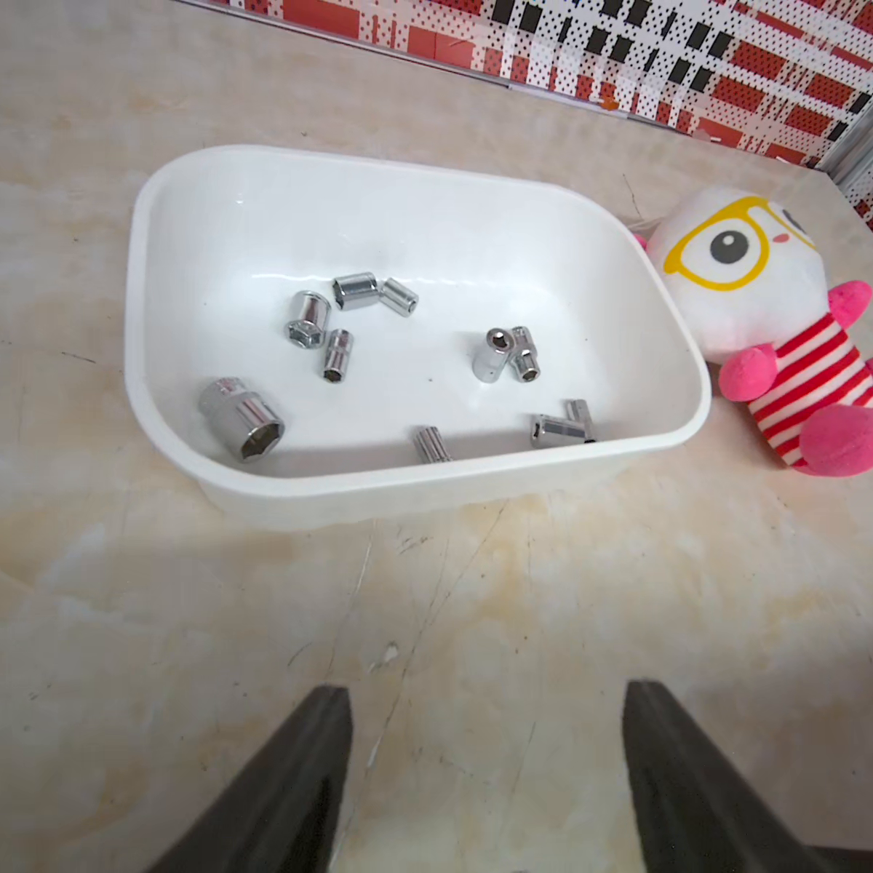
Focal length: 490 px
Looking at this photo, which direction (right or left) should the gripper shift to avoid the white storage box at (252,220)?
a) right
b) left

a

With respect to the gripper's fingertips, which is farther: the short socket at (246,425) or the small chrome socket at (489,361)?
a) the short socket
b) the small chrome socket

b

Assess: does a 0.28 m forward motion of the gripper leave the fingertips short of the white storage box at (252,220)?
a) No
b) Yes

a

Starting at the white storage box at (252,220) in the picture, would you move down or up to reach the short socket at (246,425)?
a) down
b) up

a

